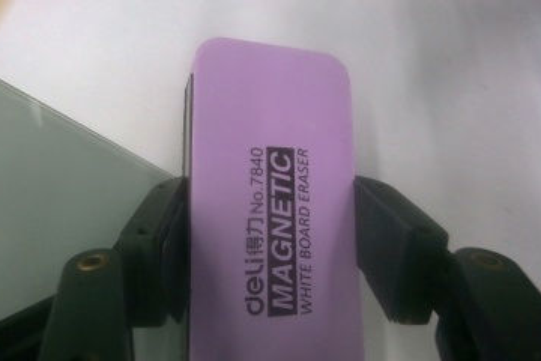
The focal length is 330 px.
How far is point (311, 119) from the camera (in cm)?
8.8
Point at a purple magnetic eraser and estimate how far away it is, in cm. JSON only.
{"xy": [275, 310], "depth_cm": 7.8}
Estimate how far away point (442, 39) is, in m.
0.177
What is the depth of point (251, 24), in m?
0.221
